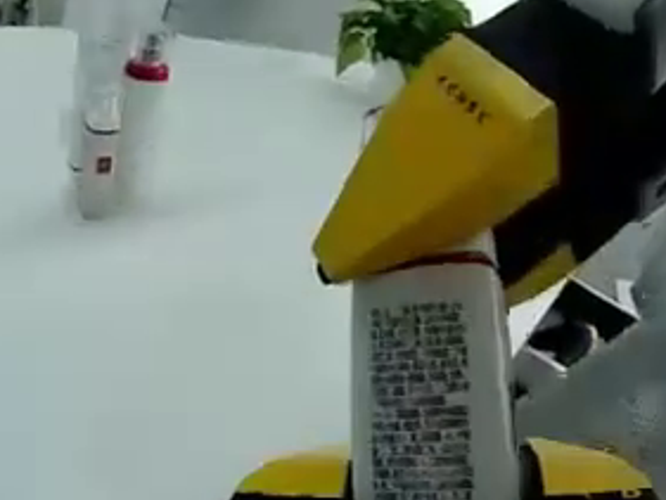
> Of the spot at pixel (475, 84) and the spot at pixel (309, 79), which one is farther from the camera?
The spot at pixel (309, 79)
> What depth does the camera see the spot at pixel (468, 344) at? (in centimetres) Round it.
Roughly 8 cm
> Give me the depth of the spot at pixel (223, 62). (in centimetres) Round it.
Roughly 113 cm
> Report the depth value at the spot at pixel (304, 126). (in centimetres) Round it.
Roughly 85 cm
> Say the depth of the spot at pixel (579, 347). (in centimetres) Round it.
Roughly 66 cm
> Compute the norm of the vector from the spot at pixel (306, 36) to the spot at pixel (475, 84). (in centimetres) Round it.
Roughly 309 cm
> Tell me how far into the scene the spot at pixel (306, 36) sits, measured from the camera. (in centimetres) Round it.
Roughly 288 cm
